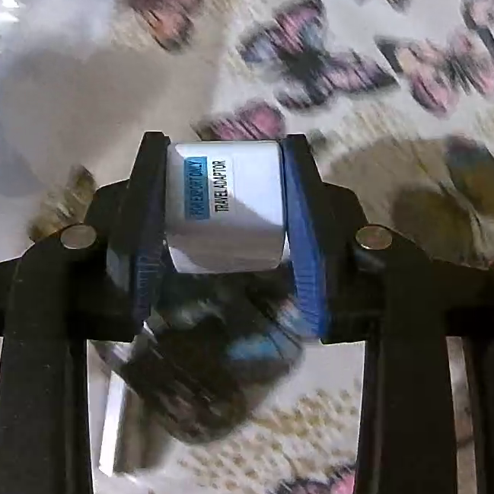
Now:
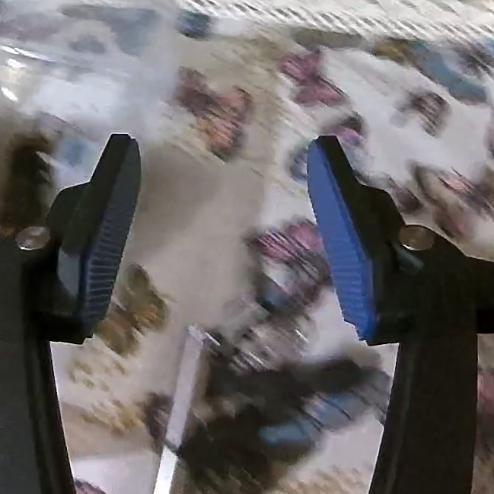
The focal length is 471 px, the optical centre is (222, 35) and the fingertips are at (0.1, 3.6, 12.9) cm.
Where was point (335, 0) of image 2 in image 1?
out of view
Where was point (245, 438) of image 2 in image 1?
[207, 357]
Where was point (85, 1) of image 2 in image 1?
out of view
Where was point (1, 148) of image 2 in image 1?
out of view
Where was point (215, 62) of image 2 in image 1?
out of view
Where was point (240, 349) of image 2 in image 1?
[196, 250]
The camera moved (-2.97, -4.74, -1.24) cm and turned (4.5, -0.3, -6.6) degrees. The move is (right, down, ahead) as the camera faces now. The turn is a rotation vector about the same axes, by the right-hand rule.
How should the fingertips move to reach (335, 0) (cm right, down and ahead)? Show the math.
Match in image 1: out of view, so can't triangulate
Depth ≈ 35.5 cm
Right of the camera ≈ 8.7 cm
Down from the camera ≈ -2.7 cm
From the fingertips = (right, down, depth) - fingertips = (8.7, -2.7, 35.5) - (0.1, 3.6, 12.9) = (8.6, -6.3, 22.6) cm
Would the fingertips close on that exact spot? no
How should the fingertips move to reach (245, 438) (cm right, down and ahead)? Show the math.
Match in image 1: (207, 357)
Lens distortion: too large to triangulate
Depth ≈ 15.1 cm
Right of the camera ≈ 1.0 cm
Down from the camera ≈ 17.9 cm
From the fingertips = (right, down, depth) - fingertips = (1.0, 17.9, 15.1) - (0.1, 3.6, 12.9) = (0.9, 14.3, 2.2) cm
Would the fingertips close on that exact spot? no
